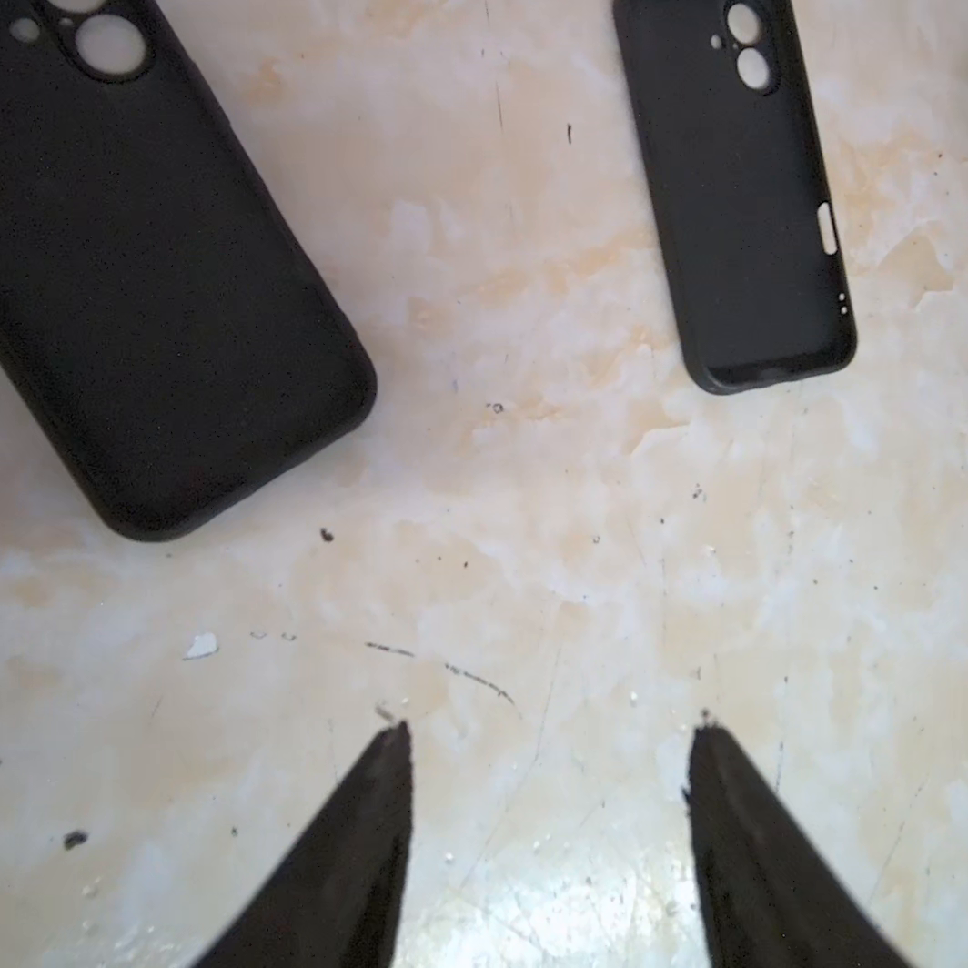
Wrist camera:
Q1. I need to center on the black phone case seen at (80, 196). Shift left or right?
A1. left

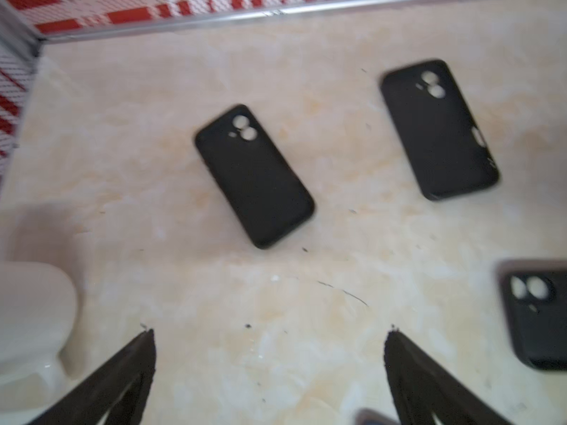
Q2. I need to center on the black phone case seen at (542, 347). Shift left or right?
A2. right

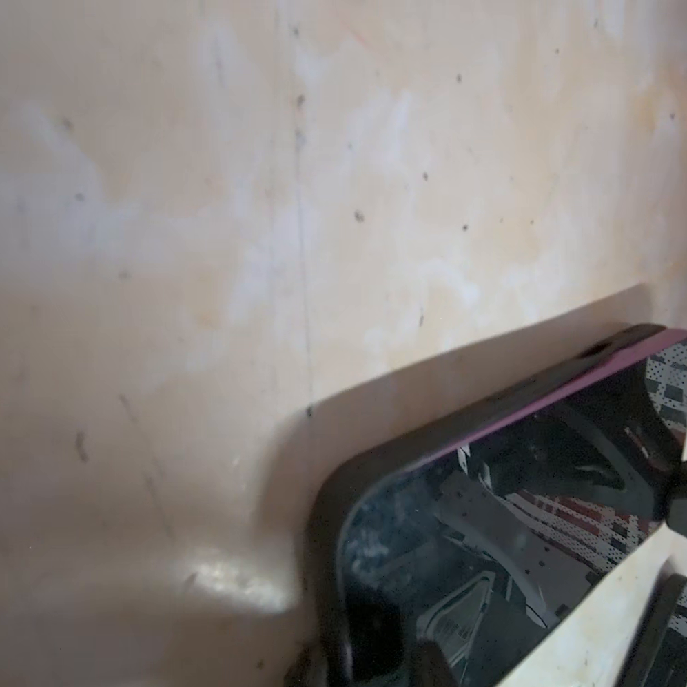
Q3. I need to center on the phone seen at (478, 520). Shift left or right?
A3. right

